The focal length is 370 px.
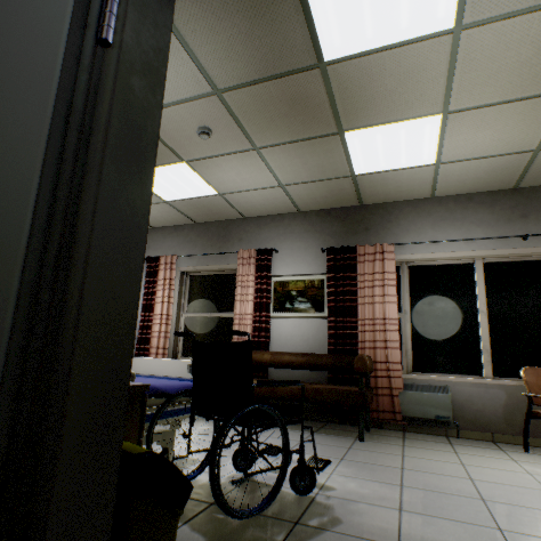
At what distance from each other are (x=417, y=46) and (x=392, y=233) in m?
3.00

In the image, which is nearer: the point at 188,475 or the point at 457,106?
the point at 188,475

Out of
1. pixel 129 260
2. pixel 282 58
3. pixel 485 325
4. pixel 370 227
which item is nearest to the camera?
pixel 129 260

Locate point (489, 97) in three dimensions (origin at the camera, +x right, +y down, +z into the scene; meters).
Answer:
(2.00, -1.59, 3.52)

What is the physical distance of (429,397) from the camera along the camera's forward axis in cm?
484

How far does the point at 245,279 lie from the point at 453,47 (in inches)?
158

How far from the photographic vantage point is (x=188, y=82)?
133 inches

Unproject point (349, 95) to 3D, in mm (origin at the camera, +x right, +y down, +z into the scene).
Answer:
(733, -1639, 3511)

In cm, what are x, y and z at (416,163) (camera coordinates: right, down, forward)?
(178, -131, 466)

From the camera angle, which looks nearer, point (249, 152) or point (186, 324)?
point (249, 152)

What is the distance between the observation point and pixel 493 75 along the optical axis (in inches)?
129

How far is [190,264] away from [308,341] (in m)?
2.64

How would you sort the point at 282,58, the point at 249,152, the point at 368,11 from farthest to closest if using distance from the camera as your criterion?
the point at 249,152 → the point at 282,58 → the point at 368,11

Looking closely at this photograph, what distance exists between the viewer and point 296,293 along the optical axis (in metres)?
5.90

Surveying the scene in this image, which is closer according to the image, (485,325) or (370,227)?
(485,325)

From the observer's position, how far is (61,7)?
916mm

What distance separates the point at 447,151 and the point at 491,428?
11.2ft

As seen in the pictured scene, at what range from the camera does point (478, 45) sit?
2964mm

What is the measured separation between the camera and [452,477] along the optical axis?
296 centimetres

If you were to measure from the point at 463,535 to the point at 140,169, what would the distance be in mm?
2329

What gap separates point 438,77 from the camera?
3.28 metres

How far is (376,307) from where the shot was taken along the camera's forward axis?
527cm

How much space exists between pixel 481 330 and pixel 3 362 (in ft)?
18.2
